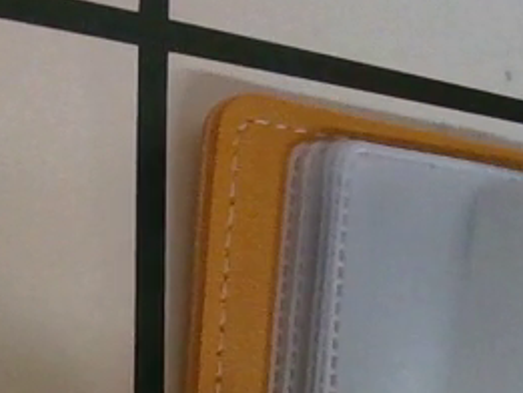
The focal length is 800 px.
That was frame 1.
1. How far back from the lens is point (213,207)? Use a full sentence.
In this image, the depth of point (213,207) is roughly 9.4 centimeters.
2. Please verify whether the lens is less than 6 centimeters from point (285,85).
No
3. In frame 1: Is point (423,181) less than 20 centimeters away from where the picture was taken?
Yes
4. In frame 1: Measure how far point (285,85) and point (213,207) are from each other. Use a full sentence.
distance from point (285,85) to point (213,207) is roughly 2.2 centimeters
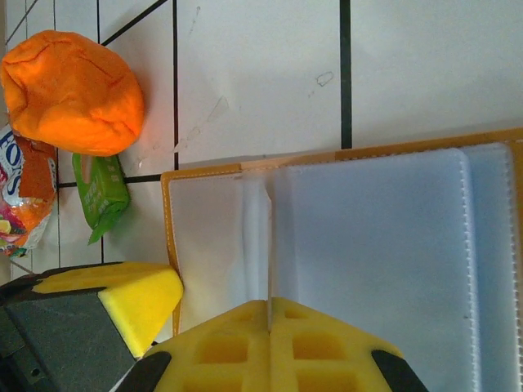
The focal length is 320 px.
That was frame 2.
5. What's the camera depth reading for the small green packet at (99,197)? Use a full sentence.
The estimated depth of the small green packet at (99,197) from the camera is 20.5 centimeters.
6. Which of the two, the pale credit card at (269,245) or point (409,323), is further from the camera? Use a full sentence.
Of the pale credit card at (269,245) and point (409,323), the one sitting further away is the pale credit card at (269,245).
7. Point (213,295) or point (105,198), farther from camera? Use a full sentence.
Between point (213,295) and point (105,198), the greater distance from the camera belongs to point (105,198).
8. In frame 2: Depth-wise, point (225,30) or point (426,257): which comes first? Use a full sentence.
Between point (225,30) and point (426,257), the one more in the foreground is point (426,257).
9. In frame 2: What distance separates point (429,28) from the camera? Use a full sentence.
The camera is separated from point (429,28) by 9.0 centimeters.
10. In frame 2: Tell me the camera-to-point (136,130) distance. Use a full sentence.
Along the camera's viewing axis, point (136,130) is 18.8 centimeters out.
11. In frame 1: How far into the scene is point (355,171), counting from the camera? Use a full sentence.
Point (355,171) has a depth from the camera of 9.4 centimeters.
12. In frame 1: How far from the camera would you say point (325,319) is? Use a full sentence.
The range from the camera to point (325,319) is 9.1 centimeters.
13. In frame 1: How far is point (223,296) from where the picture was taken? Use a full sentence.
The distance from the camera to point (223,296) is 9.2 centimeters.
